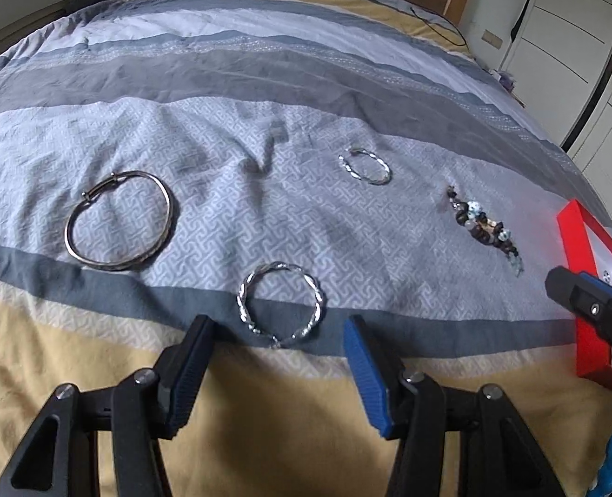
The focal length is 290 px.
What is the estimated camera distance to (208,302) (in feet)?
0.405

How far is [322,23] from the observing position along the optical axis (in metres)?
0.536

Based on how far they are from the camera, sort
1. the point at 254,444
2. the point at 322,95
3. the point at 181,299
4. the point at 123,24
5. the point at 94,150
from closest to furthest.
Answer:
1. the point at 254,444
2. the point at 181,299
3. the point at 94,150
4. the point at 322,95
5. the point at 123,24

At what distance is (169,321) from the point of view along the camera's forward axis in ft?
0.375

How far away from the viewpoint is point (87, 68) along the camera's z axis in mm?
250

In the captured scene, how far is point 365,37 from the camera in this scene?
52.9cm

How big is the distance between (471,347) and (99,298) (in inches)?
8.01

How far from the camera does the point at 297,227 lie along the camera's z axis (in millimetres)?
158

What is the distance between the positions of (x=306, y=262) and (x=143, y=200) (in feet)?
0.334

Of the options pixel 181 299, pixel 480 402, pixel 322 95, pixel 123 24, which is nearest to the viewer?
pixel 480 402

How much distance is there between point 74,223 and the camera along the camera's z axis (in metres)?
0.127

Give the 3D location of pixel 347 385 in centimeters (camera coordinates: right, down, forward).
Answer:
(1.9, 6.0, 11.5)

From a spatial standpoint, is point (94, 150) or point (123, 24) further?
point (123, 24)

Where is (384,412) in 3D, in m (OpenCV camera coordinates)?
(0.022, 0.045, 0.067)

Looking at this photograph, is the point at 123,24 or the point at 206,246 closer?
the point at 206,246

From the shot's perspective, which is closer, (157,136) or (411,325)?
(411,325)

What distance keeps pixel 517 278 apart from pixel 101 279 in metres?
0.283

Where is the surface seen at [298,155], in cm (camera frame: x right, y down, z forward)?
(-0.5, -6.7, 19.8)

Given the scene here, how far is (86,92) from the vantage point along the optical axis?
21.0 cm

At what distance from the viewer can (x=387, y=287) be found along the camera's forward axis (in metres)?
0.151

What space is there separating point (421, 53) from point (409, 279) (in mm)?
728

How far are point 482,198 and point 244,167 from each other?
0.213 metres

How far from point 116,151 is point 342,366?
199 mm
